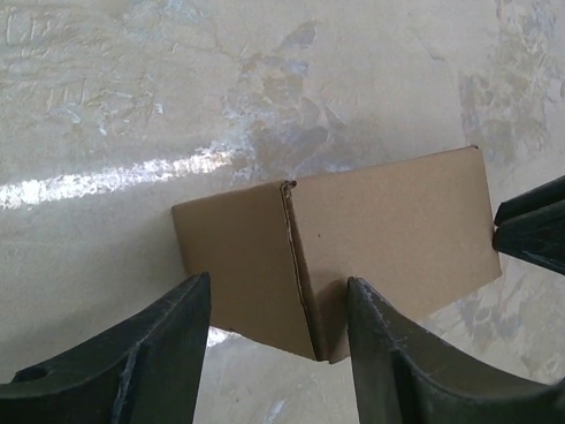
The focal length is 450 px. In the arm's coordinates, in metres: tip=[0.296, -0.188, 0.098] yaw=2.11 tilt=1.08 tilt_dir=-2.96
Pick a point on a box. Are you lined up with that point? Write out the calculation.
Box: at (405, 226)
Where the gripper would land if lowered straight down: (272, 286)
Gap right in the picture ≈ 0.050 m
Gap up in the picture ≈ 0.021 m
Picture right, in the arm's axes = (cos(yaw), sin(yaw)) = (cos(2.11), sin(2.11)) = (-0.513, 0.858)
Picture up, in the arm's axes = (-sin(yaw), cos(yaw)) = (-0.858, -0.513)
Move = gap right * picture right + gap up * picture up = 0.050 * (-0.513, 0.858) + 0.021 * (-0.858, -0.513) = (-0.044, 0.032) m
Goal = tip + move = (0.296, -0.188) + (-0.044, 0.032) = (0.252, -0.156) m
Distance to move = sqrt((-0.044)^2 + 0.032^2) = 0.054 m
Lined up (within 0.02 m)? 0.054 >= 0.02, so no
